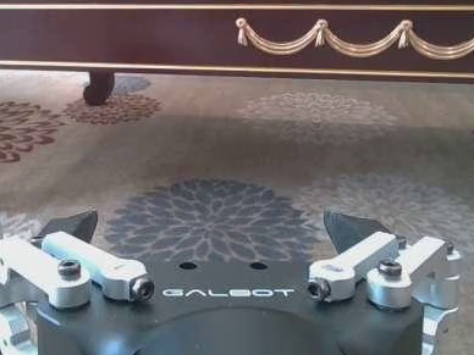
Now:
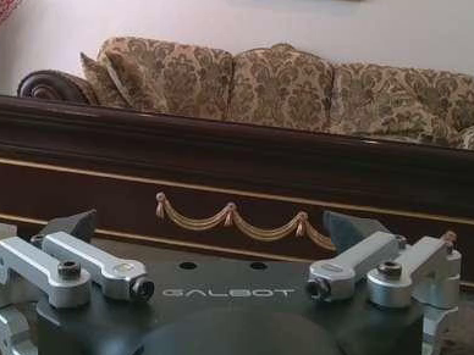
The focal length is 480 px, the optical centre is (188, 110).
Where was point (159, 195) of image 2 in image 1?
[239, 21]
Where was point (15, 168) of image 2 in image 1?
[78, 13]
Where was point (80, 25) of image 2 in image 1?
out of view
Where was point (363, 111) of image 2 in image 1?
out of view
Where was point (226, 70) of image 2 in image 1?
out of view
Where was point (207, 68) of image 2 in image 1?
out of view
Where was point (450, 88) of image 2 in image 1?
out of view
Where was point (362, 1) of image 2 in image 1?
out of view
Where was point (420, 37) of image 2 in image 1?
out of view
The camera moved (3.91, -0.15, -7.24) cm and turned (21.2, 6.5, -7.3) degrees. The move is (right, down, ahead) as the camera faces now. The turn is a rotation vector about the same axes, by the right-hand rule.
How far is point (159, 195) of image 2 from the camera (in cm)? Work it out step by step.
Same point in image 1: (239, 21)
Lens distortion: small
Corrected for the turn = (239, 21) rotated by (-21.2, -6.5, 7.3) degrees = (183, 204)
Parallax in x = 183 - 159 = 24 px
Pixels from centre = 183 - 188 = -5 px
Depth = (focal length × move right - pixels from centre × move ahead) / parallax = (480 × 3.91 - (-5) × (-7.24)) / 24 = (1876.8 - 36.2) / 24 = 1840.6 / 24 = 76.7 cm
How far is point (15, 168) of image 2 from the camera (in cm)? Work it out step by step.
Same point in image 1: (78, 13)
Lens distortion: small
Corrected for the turn = (78, 13) rotated by (-21.2, -6.5, 7.3) degrees = (22, 175)
Parallax in x = 22 - 15 = 7 px, too small to triangulate
Depth by eye ≈ 78.4 cm
